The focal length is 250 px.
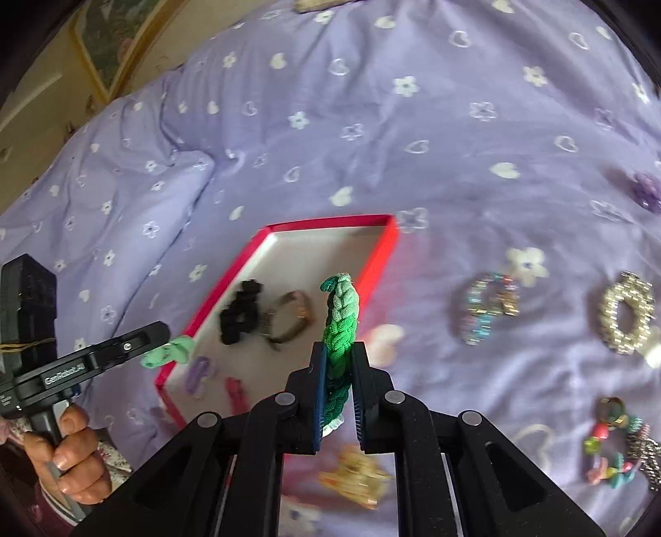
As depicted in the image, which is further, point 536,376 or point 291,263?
point 291,263

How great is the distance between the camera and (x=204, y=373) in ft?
0.81

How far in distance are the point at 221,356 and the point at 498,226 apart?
0.33 meters

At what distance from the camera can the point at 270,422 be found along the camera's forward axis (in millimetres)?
67

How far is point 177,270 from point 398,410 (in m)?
0.54

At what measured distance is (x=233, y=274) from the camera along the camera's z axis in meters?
0.34

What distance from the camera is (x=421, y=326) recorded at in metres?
0.19

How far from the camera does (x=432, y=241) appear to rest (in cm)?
24.5

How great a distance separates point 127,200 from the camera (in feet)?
1.91

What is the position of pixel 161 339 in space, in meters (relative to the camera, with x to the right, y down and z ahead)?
(-0.139, 0.045, 0.166)

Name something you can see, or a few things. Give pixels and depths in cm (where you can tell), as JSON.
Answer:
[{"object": "coloured bead bracelet", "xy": [615, 450]}, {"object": "pale tie", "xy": [167, 351]}, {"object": "beaded bracelet", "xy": [489, 308]}, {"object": "yellow clip", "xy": [355, 474], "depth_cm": 11.5}, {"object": "lilac flowered bedspread", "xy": [413, 123], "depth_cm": 36.2}, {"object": "silver link bracelet", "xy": [628, 311]}]

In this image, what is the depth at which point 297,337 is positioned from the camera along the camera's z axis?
0.24 meters

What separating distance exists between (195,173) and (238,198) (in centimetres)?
24.1

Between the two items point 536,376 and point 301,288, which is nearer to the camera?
point 536,376

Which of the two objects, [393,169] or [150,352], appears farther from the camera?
[393,169]

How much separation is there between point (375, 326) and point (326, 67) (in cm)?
48.5

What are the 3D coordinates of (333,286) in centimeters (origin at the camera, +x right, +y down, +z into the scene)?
(-0.1, 0.1, 13.9)

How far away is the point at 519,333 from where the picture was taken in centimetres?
14.6
